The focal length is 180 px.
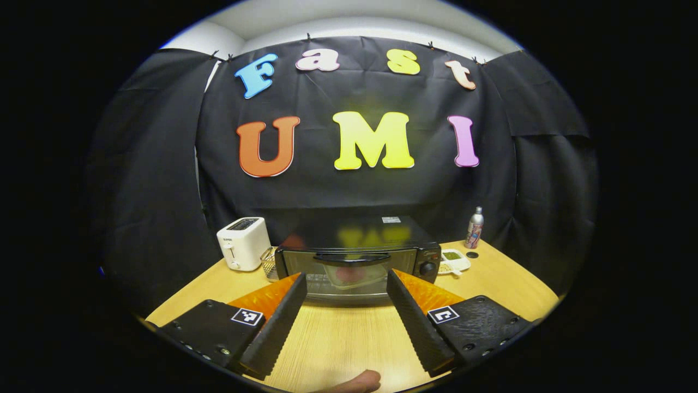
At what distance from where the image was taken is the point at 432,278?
0.920 ft

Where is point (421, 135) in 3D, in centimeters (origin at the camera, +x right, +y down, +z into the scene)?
(33.2, -32.6, 67.3)

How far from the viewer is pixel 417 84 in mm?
660

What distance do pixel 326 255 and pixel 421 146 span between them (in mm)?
647

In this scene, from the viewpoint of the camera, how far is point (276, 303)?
8.6 centimetres

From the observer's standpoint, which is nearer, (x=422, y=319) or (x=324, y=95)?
(x=422, y=319)

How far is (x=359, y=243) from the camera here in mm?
321

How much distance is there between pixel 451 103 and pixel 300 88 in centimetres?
76.7

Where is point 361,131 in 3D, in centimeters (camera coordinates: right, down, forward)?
(6.0, -31.9, 66.8)

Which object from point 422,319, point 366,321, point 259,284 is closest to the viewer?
point 422,319

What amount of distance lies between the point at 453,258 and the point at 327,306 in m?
0.413

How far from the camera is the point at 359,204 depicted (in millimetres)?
691

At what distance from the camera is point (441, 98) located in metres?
0.649

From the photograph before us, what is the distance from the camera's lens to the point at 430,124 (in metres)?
0.666

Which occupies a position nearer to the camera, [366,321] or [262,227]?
[366,321]

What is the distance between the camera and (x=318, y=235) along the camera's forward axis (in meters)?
0.368

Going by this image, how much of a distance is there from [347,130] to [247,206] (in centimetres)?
57.2

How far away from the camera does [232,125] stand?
64.9 cm

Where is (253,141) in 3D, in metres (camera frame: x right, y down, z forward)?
(-0.420, -0.301, 0.664)

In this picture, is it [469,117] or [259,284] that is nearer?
[259,284]

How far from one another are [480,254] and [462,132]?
60.6 cm

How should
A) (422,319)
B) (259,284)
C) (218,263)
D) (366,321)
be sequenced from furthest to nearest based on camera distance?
1. (218,263)
2. (259,284)
3. (366,321)
4. (422,319)

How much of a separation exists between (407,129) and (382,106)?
167 millimetres
